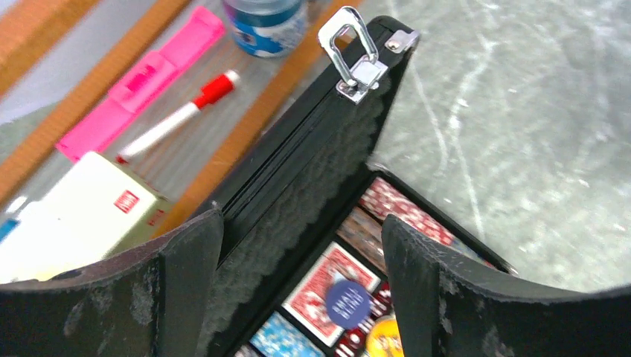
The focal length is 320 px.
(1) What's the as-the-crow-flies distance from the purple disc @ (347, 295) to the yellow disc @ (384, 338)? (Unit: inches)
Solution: Roughly 2.2 inches.
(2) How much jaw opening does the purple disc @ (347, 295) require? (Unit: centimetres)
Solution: Looks like 4.6 centimetres.
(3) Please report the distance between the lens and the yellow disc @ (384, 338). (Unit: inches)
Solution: 13.0 inches or so.
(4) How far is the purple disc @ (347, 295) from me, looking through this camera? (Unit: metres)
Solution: Depth: 0.339 metres.
